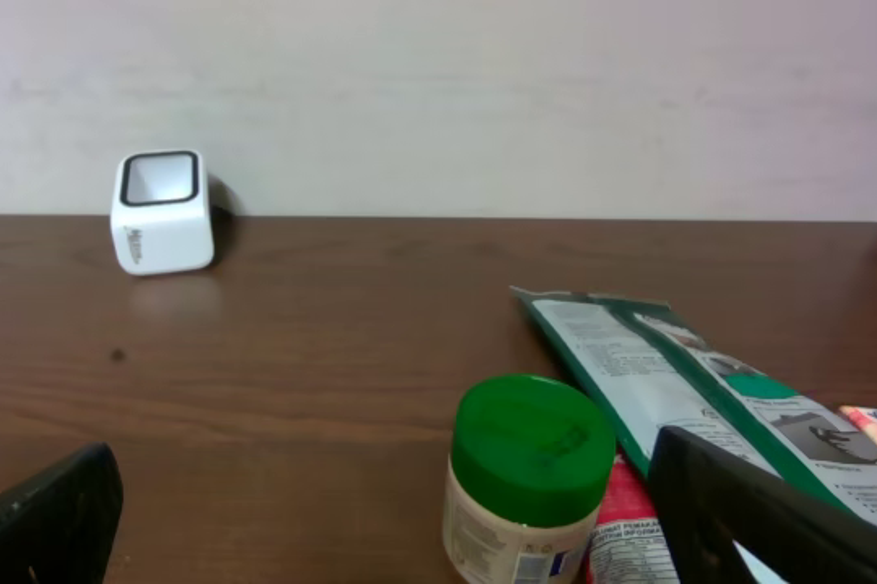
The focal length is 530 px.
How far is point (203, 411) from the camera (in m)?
0.35
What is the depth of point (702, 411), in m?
0.27
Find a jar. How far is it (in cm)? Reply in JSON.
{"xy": [535, 443], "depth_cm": 21.0}
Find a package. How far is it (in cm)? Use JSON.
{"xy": [650, 372], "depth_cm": 30.5}
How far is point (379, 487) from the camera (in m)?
0.29
